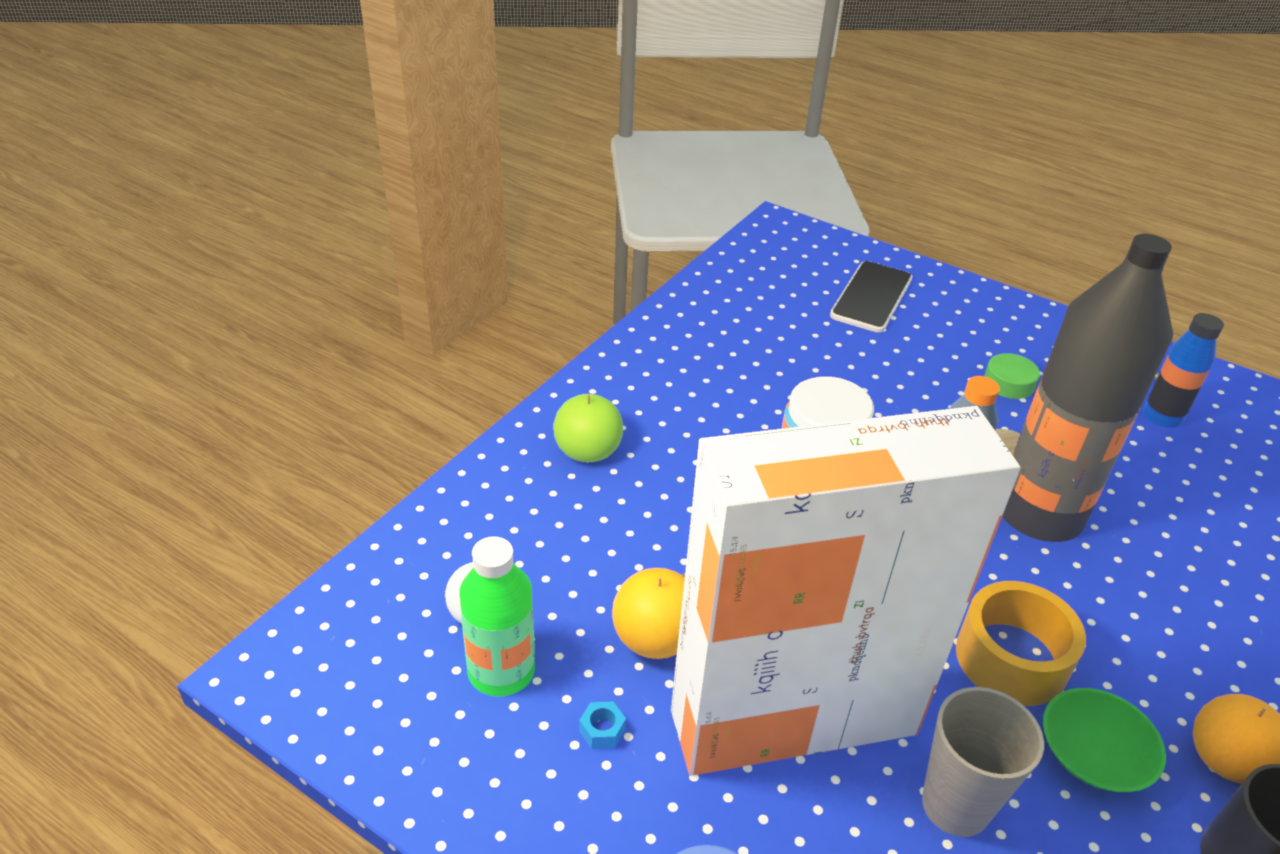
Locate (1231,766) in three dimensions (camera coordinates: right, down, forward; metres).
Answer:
(0.456, 0.261, 0.808)

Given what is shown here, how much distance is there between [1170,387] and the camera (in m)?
1.139

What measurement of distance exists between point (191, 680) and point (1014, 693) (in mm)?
684

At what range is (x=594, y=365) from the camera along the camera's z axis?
1.209 metres

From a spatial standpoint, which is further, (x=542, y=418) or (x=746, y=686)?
(x=542, y=418)

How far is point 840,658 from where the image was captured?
2.485 feet

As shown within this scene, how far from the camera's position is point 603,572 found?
0.975m

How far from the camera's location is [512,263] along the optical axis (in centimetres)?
257.1

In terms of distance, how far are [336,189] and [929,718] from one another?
7.790 ft

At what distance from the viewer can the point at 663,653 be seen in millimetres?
873

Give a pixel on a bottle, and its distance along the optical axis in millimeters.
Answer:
[1091, 394], 911 millimeters

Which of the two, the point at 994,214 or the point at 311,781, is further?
the point at 994,214

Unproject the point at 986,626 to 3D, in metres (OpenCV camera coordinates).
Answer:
(0.312, 0.180, 0.945)

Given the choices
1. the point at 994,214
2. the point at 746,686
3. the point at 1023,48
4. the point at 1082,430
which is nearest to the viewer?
the point at 746,686

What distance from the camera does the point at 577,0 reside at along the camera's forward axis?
12.114 feet

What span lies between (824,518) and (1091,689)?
0.375 metres

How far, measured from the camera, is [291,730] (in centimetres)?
83.7

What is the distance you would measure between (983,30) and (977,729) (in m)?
3.676
